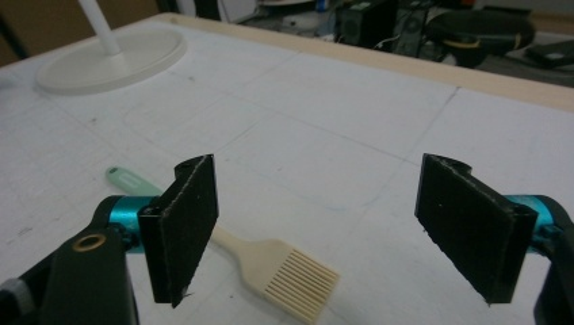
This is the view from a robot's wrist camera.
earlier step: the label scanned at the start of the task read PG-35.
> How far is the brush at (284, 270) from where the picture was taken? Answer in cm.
16.2
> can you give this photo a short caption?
gripper over a white tabletop
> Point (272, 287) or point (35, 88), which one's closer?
point (272, 287)
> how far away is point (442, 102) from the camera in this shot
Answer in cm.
28.0
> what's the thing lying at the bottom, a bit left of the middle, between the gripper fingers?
a basting brush
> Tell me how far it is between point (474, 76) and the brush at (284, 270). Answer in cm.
29.1
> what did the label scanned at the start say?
the label scanned at the start said PG-35.
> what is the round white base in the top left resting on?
the round white base is resting on the white table.
